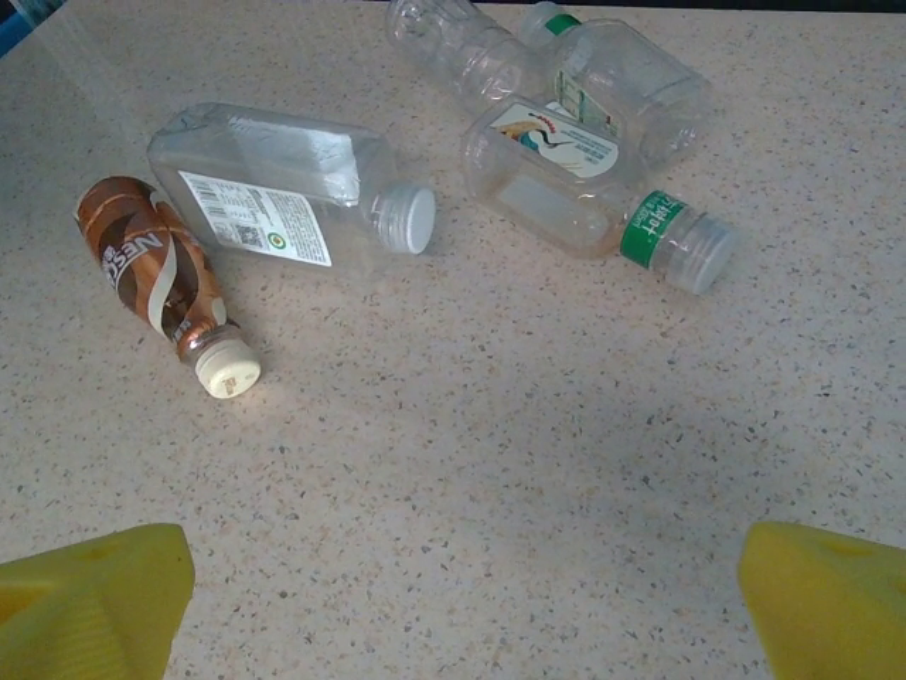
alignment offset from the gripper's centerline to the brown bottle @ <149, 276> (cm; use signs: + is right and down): -17.6, 3.1
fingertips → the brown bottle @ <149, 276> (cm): 29.1
